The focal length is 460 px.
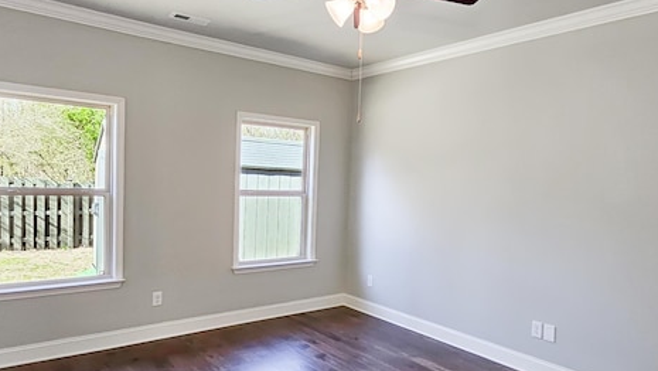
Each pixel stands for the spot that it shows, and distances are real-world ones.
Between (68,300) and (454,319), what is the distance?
3231mm

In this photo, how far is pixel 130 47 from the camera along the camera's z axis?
386 cm

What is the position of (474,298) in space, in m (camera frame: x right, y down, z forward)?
(1.27, 0.98, 3.99)

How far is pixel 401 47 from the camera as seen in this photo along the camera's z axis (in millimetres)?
4294

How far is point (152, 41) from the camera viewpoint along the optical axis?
3.97 m

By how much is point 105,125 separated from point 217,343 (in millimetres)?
2048

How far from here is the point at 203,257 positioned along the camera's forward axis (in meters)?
4.31

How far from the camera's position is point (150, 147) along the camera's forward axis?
3973 millimetres

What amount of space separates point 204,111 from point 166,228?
112cm

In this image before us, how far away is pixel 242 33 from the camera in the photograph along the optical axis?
405 cm

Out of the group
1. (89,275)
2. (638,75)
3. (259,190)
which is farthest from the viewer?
(259,190)

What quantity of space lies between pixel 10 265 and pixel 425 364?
325 cm

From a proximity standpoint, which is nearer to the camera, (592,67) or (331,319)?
(592,67)

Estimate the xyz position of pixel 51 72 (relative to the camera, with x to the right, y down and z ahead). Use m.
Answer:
(-2.06, -0.83, 3.49)

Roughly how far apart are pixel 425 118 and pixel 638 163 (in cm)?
189

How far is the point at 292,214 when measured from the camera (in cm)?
505

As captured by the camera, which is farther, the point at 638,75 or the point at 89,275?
the point at 89,275

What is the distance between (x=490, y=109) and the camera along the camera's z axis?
154 inches

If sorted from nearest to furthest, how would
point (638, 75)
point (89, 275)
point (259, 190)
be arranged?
point (638, 75)
point (89, 275)
point (259, 190)

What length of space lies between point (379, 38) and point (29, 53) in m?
2.71

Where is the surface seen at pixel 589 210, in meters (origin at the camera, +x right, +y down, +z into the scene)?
(1.85, 0.18, 3.27)

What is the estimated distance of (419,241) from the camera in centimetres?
450

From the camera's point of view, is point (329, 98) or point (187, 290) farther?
point (329, 98)
